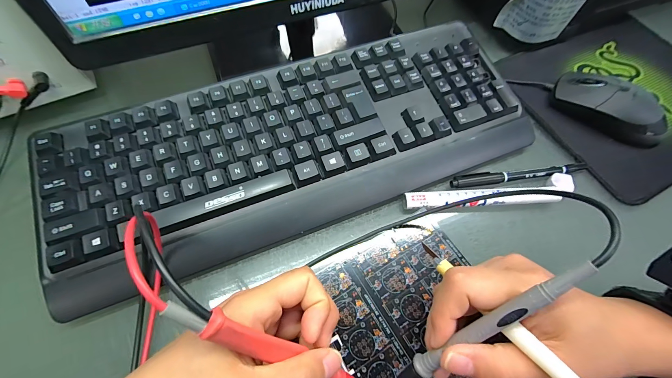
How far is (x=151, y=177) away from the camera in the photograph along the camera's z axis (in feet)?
0.792

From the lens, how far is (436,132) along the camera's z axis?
27.9 cm

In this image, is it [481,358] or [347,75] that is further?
[347,75]

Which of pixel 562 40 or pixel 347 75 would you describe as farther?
pixel 562 40

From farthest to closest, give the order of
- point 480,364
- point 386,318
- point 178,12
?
point 178,12, point 386,318, point 480,364

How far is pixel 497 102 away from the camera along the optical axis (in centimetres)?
29.2

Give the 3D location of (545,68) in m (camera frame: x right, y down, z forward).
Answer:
(0.254, -0.146, 0.357)

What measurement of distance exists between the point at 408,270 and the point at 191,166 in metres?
0.198

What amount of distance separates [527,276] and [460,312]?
0.042 m

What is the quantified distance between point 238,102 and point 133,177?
0.352 ft

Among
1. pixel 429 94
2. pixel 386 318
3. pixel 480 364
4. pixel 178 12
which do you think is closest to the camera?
pixel 480 364

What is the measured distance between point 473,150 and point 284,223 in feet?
0.635

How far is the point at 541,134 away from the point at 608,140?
6.8 centimetres

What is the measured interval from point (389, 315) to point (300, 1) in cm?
28.6

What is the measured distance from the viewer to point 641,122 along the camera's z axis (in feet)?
0.975

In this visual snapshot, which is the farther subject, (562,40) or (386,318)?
(562,40)

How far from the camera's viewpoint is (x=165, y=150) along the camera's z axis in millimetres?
251

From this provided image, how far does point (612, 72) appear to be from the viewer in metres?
0.364

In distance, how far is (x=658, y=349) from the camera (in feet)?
0.557

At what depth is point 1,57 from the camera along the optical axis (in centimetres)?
25.6

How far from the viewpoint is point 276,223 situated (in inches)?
9.84

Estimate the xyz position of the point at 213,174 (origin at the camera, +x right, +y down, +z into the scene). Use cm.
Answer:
(-10.2, -1.2, 24.6)

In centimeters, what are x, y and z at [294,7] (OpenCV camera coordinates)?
(-3.9, -17.0, 27.7)
